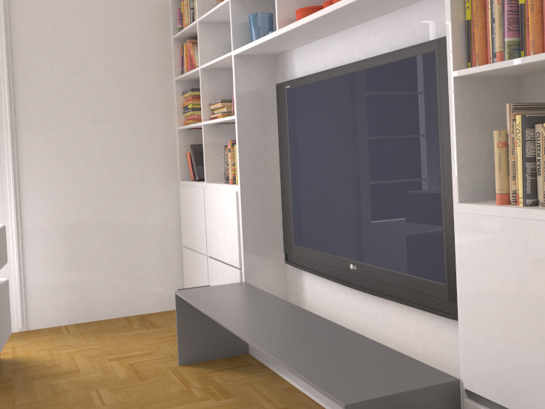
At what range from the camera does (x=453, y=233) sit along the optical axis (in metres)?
2.48

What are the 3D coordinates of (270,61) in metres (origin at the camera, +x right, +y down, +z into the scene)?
(-0.01, -0.88, 4.00)

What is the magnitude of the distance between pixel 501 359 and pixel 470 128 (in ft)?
2.38

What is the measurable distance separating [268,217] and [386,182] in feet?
4.28

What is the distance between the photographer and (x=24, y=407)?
3.31 meters

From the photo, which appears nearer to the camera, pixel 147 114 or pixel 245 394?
pixel 245 394

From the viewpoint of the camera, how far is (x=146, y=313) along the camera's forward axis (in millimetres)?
5154

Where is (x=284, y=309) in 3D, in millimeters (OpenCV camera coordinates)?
(58, 516, 3266)

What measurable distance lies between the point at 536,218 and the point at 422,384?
685 mm

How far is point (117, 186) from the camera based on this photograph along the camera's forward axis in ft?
16.4

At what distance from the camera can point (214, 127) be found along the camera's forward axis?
459 cm

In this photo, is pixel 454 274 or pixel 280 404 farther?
pixel 280 404

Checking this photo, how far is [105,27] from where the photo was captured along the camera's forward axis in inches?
193

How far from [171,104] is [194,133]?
291 mm

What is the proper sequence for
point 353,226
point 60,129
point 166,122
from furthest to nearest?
point 166,122
point 60,129
point 353,226

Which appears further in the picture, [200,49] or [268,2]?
[200,49]

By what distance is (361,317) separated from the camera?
3321 millimetres

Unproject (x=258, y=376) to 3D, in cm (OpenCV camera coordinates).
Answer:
(-8, 93, 361)

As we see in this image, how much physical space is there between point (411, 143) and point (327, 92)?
2.43ft

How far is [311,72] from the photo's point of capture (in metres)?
3.60

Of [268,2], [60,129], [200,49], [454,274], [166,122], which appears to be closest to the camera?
[454,274]

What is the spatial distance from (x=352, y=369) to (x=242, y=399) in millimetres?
1103

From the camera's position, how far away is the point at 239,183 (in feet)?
13.0
